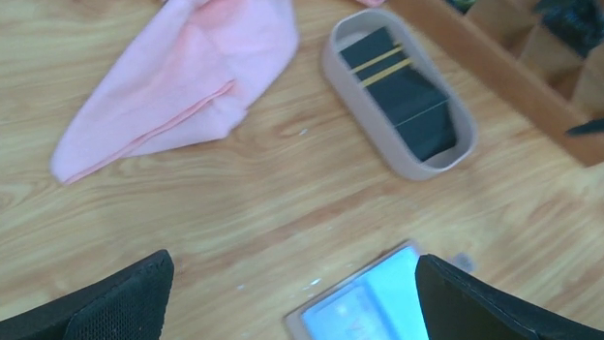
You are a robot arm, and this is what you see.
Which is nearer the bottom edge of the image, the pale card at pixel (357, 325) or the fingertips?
the pale card at pixel (357, 325)
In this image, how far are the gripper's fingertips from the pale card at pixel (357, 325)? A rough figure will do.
25 centimetres
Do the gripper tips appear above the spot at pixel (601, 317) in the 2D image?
yes
